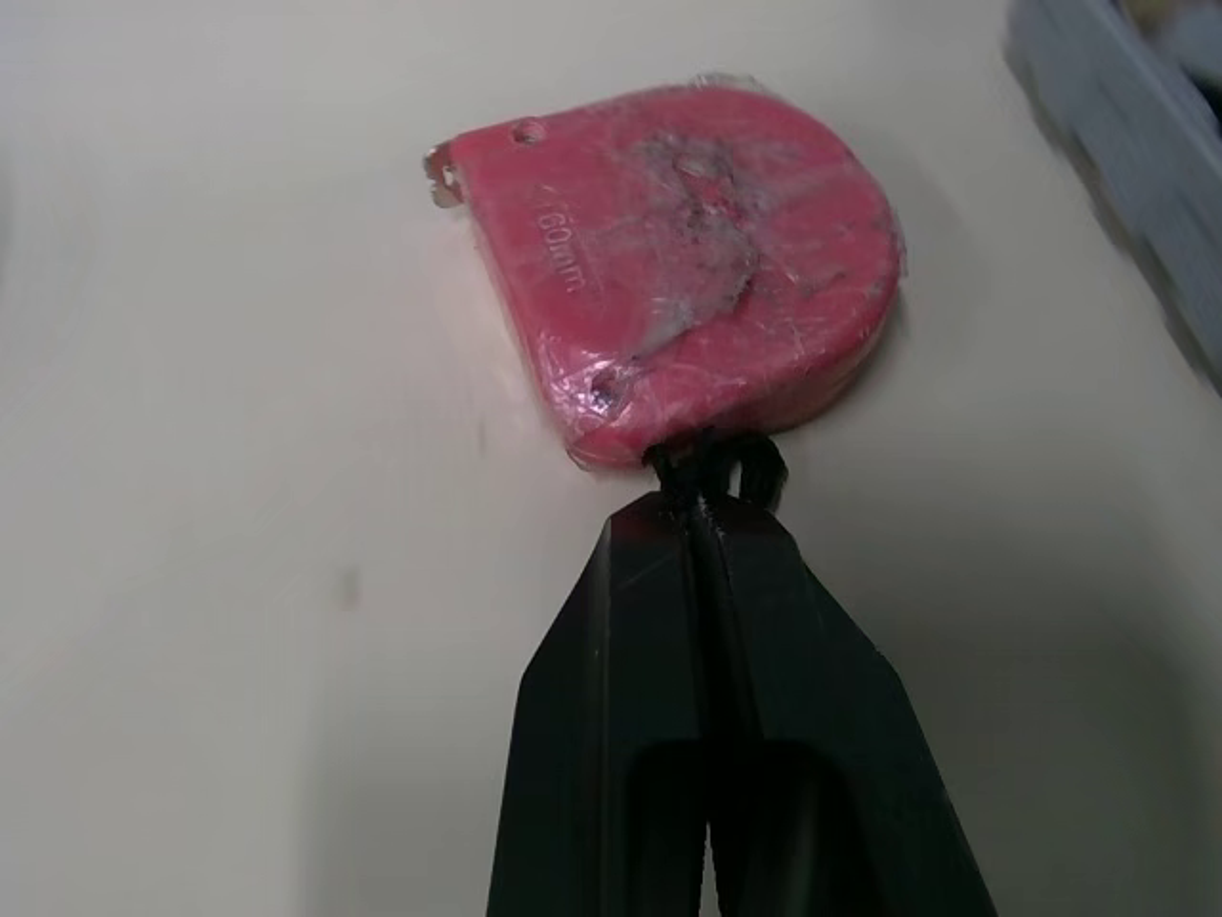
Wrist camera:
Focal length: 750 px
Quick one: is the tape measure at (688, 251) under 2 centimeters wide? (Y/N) N
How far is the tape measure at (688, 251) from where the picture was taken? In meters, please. 0.100 meters
